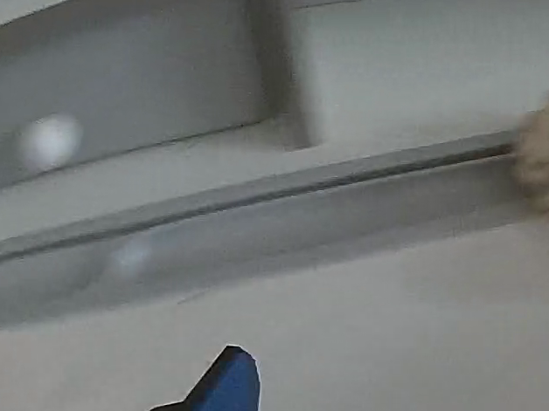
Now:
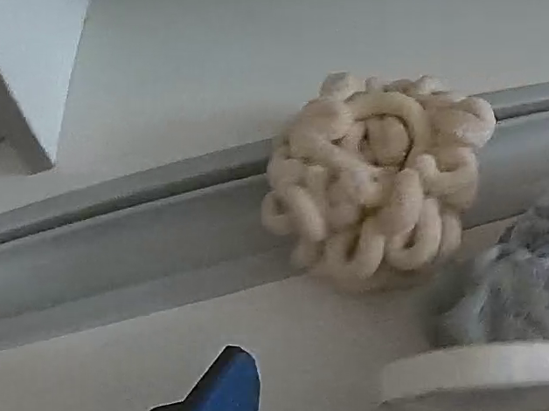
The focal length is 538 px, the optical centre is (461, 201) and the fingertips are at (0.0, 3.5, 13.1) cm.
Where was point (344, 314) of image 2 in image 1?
out of view
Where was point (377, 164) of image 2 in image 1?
out of view
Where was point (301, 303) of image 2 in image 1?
[544, 231]
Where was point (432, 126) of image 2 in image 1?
out of view
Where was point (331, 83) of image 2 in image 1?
out of view
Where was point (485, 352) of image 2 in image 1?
out of view
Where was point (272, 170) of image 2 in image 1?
[522, 147]
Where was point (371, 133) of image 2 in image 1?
out of view
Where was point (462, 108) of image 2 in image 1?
out of view
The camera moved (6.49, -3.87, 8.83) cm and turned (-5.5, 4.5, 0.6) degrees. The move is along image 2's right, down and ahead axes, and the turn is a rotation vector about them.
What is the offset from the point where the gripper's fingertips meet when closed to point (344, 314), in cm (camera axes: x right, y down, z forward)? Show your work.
In image 1: out of view, so can't triangulate
Estimated depth ≈ 14.5 cm
Right of the camera ≈ -3.2 cm
Down from the camera ≈ 3.2 cm
Offset = (right, down, depth) - fingertips = (-3.2, 3.2, 14.5) - (0.0, 3.5, 13.1) = (-3.2, -0.3, 1.4) cm
Would closing now pinch that exact spot? no
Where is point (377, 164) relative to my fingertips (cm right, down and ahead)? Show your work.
In image 1: out of view, so can't triangulate
Estimated depth ≈ 13.9 cm
Right of the camera = (x - centre x) * depth / focal length = (377 - 461) * 13.9 / 538 = -2.2 cm
Down from the camera = (y - centre y) * depth / focal length = (164 - 201) * 13.9 / 538 = -1.0 cm
Offset = (right, down, depth) - fingertips = (-2.2, -1.0, 13.9) - (0.0, 3.5, 13.1) = (-2.2, -4.5, 0.8) cm
Would closing now pinch that exact spot? no
